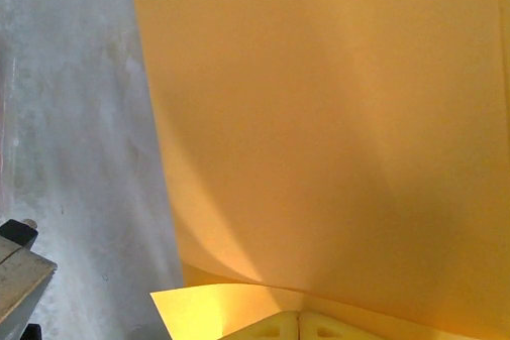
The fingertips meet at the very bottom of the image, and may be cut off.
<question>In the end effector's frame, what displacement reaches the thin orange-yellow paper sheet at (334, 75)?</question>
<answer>Right by 0.7 centimetres, then up by 5.8 centimetres, then forward by 1.1 centimetres.</answer>
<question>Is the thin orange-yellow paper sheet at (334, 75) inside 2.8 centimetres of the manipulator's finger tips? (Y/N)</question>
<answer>N.</answer>
